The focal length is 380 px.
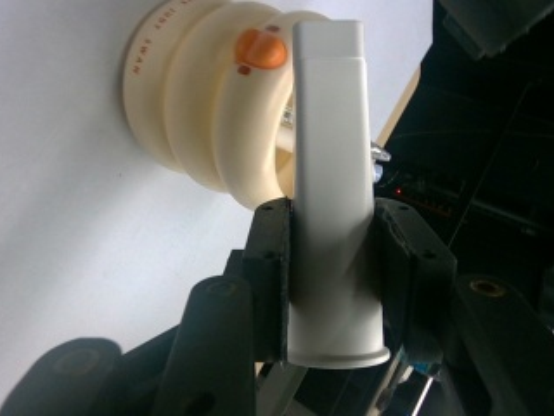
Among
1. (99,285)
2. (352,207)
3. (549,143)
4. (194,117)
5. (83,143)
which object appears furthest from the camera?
(549,143)

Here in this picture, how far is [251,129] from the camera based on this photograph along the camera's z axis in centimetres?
15.4

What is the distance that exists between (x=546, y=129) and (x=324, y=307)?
5.403 ft

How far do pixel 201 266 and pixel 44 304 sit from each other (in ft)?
0.403

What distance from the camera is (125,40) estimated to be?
0.195m

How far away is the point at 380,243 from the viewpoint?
81 mm

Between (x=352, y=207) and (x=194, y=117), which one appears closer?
(x=352, y=207)

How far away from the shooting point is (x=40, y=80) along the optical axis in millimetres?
172

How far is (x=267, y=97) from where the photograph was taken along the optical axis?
5.95 inches

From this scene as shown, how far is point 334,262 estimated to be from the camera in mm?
81

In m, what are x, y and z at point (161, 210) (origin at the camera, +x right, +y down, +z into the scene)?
(-0.077, 0.002, 0.260)

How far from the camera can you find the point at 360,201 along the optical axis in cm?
7.9

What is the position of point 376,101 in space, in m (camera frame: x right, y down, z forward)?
(0.129, -0.138, 0.480)

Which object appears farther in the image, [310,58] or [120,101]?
[120,101]

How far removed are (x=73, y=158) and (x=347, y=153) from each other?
6.59 inches

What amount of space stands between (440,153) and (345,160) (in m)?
1.625

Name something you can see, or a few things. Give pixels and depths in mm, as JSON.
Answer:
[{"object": "white tube", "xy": [328, 165], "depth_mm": 83}]

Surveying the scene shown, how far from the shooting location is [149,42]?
0.596 ft
